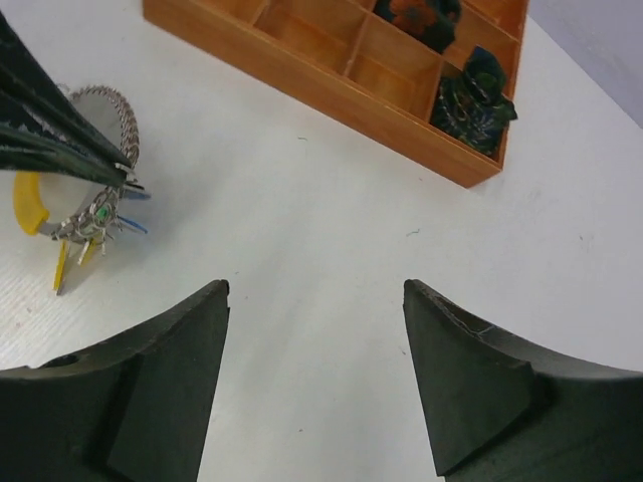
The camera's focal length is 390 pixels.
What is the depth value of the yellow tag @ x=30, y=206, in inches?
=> 9.8 inches from the camera.
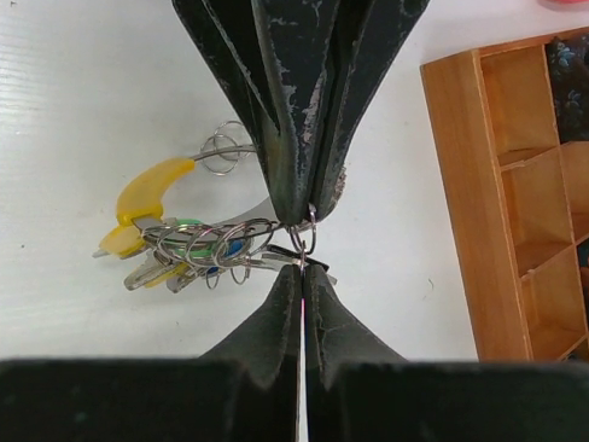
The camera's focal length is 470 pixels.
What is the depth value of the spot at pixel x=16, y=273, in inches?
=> 8.6 inches from the camera.
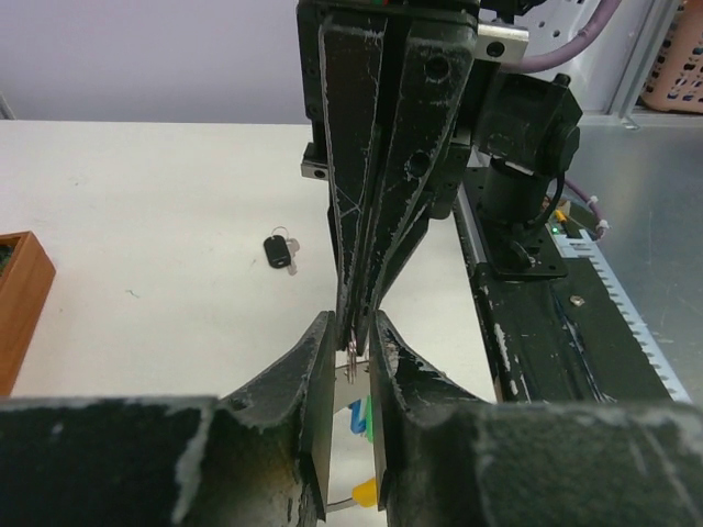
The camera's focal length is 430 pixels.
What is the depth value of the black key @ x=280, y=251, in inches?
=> 16.6 inches from the camera.
